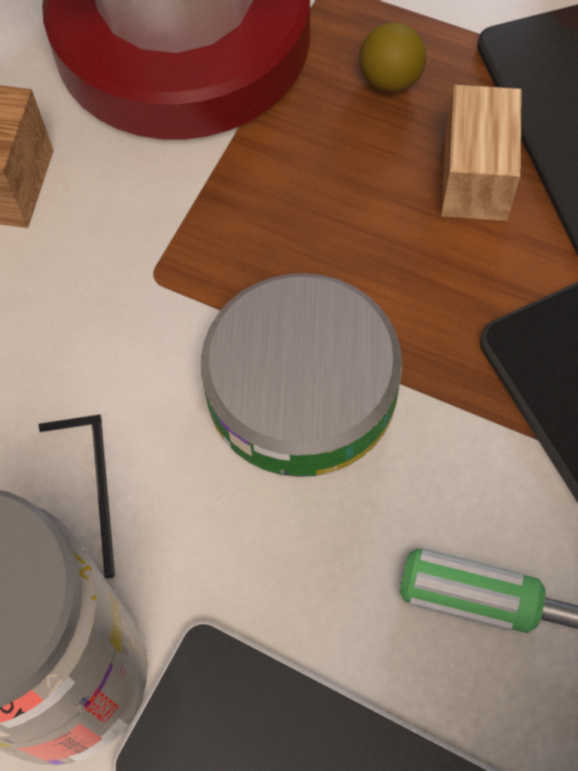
What distance is the hex key at (99, 480) from the camera at? (Unit: millimetres)
=> 460 millimetres
What distance is the ball at (392, 57) from the camera at? (Unit: millimetres)
=> 520 millimetres
What distance is the surface at (561, 426) from the camera at? (Unit: millimetres)
=> 461 millimetres
